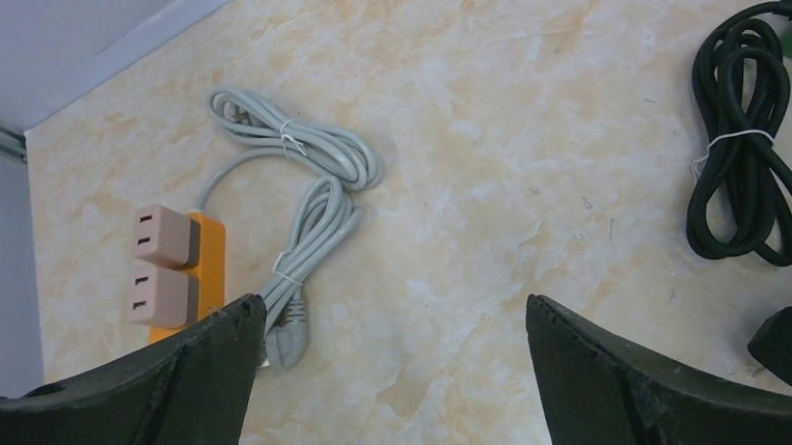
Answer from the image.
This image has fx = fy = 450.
Measured only along the gripper's pointing direction, how far away from the fingertips is the plug at pixel (789, 342) (meters)? Answer in a sentence.

Along the tool axis, the plug at pixel (789, 342) sits beyond the tool tip by 0.031 m.

Quick check: fingertips to the orange socket strip, along the approach axis, how far (meters)? Answer in a sentence.

In the gripper's forward direction, the gap from the tips to the orange socket strip measures 0.144 m.

To get my fingers lined up with the plug at pixel (789, 342), which way and how far do I move sideways (meters)? Answer in a sentence.

Laterally, the plug at pixel (789, 342) lies away from the gripper tips by 0.206 m right.

Estimate how far the orange socket strip sits to the left or right of the gripper tips. Answer in meters. Answer in a sentence.

The sideways correction needed to align the end effector with the orange socket strip is 0.156 m left.

